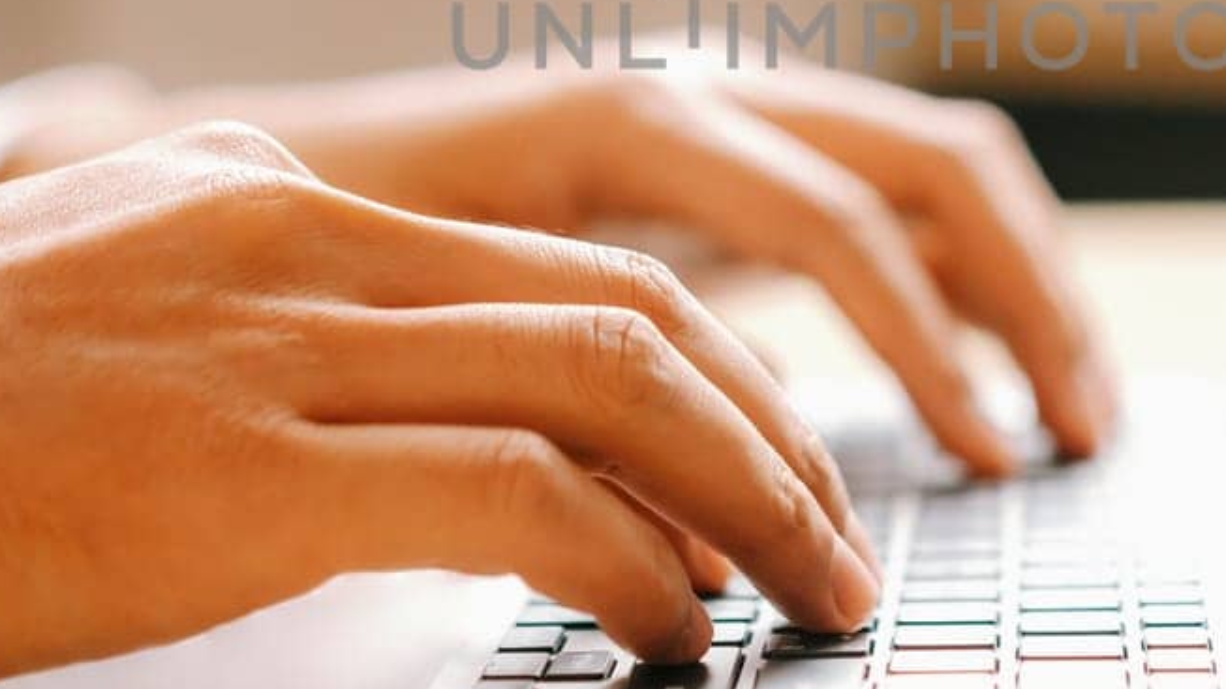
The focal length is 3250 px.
<question>How much distance separates the camera from the laptop keyboard? Reply in plain English.</question>
<answer>From the lens, the laptop keyboard is about 442 mm away.</answer>
